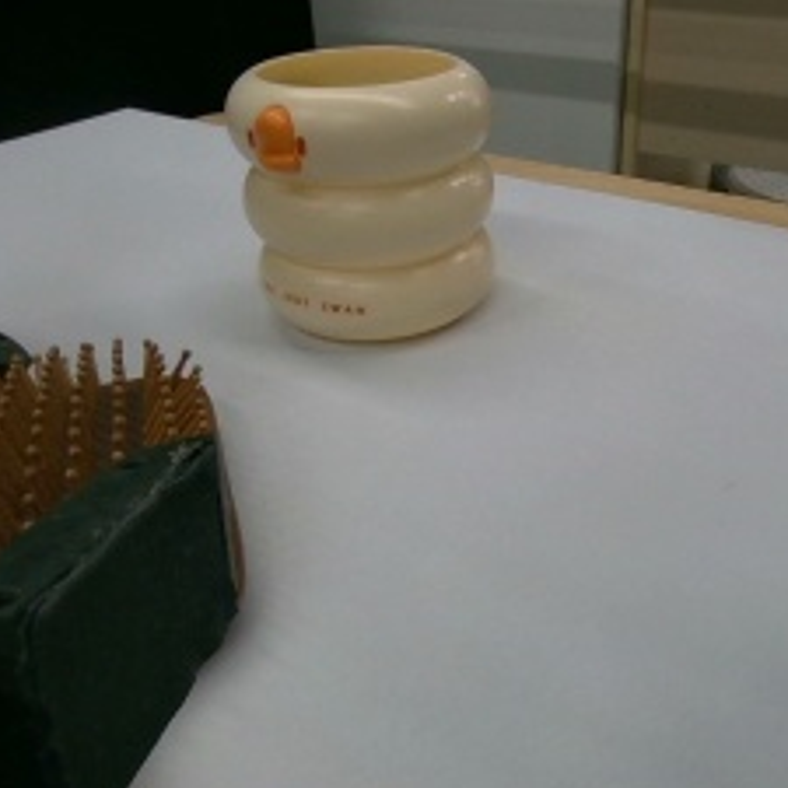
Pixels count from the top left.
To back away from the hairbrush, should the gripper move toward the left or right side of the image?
Right
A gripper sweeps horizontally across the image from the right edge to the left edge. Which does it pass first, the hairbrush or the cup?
The cup
